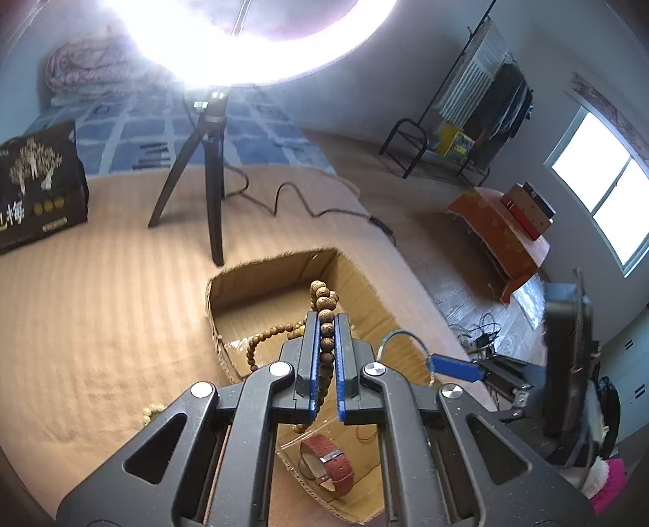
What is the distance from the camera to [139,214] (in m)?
0.287

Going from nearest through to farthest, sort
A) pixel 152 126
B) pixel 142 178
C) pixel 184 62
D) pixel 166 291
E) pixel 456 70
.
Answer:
1. pixel 184 62
2. pixel 166 291
3. pixel 142 178
4. pixel 152 126
5. pixel 456 70

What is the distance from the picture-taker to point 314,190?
0.490 m

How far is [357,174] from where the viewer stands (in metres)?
1.404

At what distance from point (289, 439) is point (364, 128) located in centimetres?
206.3

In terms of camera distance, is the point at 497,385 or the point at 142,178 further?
the point at 142,178

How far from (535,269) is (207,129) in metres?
1.604

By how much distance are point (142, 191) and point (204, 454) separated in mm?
405

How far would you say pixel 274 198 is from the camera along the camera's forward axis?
0.422 meters

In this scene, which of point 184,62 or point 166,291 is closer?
point 184,62

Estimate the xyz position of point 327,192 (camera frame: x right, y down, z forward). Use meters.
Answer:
(0.007, -0.149, 0.510)

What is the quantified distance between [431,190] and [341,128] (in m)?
0.844

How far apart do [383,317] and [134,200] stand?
39.3 centimetres

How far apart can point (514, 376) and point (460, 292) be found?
1.036 m

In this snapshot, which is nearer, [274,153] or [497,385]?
[497,385]

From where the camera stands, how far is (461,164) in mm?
1993

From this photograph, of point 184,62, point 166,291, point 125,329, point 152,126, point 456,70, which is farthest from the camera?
point 456,70

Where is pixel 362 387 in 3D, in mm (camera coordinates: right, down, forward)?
(12, 40, 73)

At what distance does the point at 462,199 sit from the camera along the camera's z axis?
1404mm

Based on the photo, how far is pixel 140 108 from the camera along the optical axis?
19.26 inches

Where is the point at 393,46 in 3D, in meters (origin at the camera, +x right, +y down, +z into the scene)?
(0.488, -1.529, 1.225)

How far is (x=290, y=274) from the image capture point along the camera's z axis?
0.294m

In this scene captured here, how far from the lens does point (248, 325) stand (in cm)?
25.7
